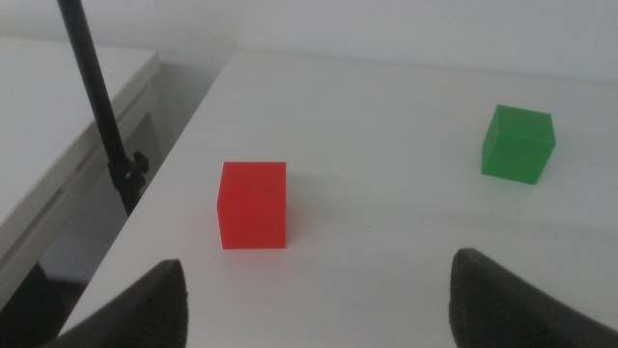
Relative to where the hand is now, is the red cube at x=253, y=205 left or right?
left
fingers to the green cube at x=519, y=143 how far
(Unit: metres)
0.344 m
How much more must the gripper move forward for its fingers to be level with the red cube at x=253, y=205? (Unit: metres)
0.188 m
